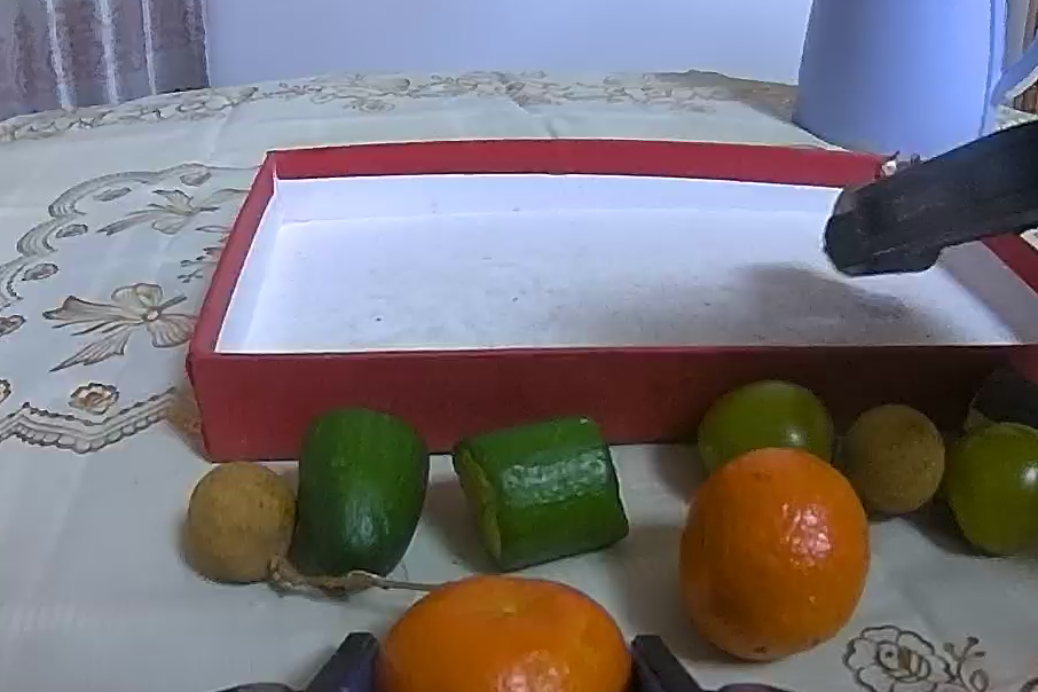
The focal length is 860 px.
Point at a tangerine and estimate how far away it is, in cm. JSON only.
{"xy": [777, 533], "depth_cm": 15.9}
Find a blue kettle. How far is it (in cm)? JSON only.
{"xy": [905, 57], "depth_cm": 50.0}
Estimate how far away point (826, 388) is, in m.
0.232
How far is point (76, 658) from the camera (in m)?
0.166
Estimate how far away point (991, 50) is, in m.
0.495
